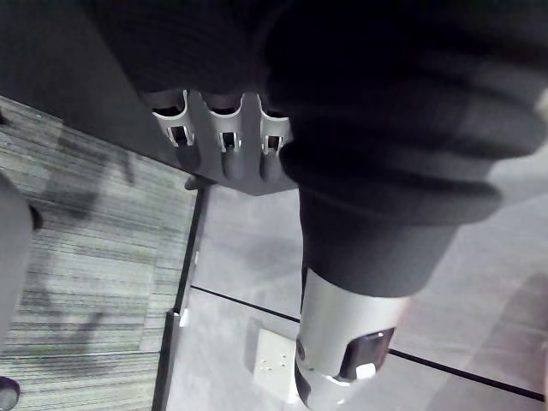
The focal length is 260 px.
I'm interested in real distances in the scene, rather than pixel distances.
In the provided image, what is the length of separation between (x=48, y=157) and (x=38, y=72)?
1.160 feet

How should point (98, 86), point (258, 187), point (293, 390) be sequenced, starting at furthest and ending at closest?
1. point (258, 187)
2. point (293, 390)
3. point (98, 86)

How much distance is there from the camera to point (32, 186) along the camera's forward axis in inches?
19.18

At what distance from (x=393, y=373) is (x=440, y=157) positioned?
0.305 m

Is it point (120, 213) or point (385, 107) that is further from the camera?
point (120, 213)

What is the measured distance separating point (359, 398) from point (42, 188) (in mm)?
642

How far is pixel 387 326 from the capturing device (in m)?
0.065

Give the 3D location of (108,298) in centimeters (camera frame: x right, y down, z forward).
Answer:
(-37.7, 18.3, 56.5)

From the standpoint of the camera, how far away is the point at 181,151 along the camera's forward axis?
153 millimetres

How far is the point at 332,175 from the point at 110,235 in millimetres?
651

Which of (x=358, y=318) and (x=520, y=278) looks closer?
(x=358, y=318)

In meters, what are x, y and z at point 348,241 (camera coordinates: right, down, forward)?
(0.016, 0.006, 0.063)

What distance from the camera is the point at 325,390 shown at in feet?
0.261

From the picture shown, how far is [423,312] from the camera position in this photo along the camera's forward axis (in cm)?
26.6

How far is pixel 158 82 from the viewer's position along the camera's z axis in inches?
3.01

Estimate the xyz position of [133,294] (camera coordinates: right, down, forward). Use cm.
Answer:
(-34.2, 18.4, 60.0)

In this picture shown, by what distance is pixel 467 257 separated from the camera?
248 mm

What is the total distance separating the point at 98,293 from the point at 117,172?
0.268m

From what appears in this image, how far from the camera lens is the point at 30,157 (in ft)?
1.597

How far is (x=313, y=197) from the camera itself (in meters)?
0.061

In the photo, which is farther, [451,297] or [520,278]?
[451,297]

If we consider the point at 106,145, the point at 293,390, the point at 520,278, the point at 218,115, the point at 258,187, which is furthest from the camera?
the point at 106,145

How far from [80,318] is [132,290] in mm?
104
